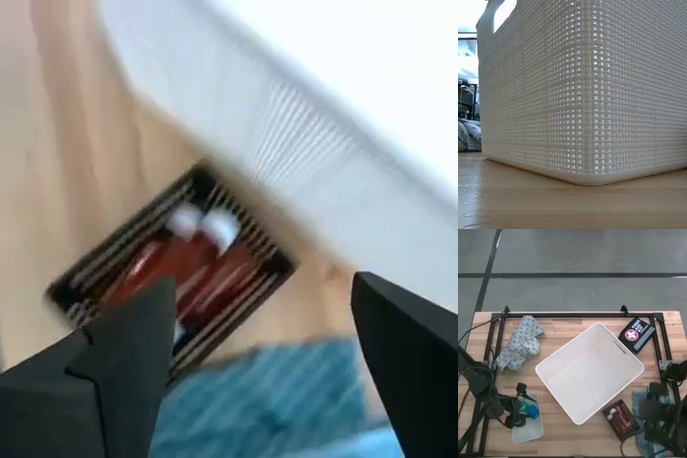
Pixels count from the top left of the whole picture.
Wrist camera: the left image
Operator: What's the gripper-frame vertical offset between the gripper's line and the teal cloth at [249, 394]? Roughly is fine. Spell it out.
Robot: down: nineteen centimetres
